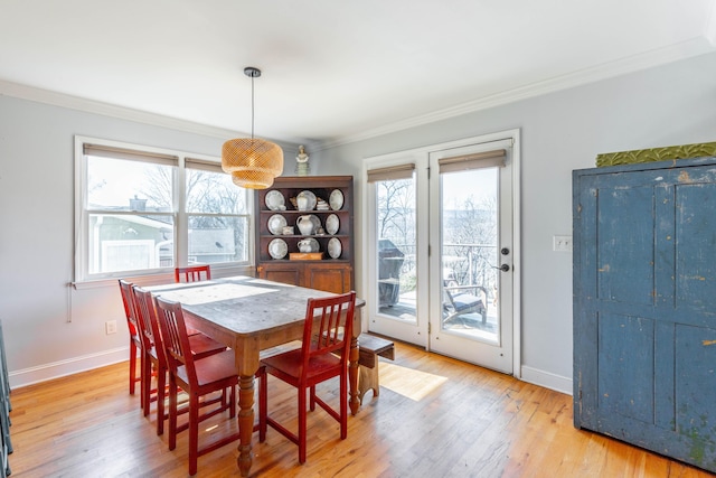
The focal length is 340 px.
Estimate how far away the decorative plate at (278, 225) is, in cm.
427.0
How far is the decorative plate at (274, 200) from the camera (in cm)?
424.2
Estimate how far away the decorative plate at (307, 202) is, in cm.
423.0
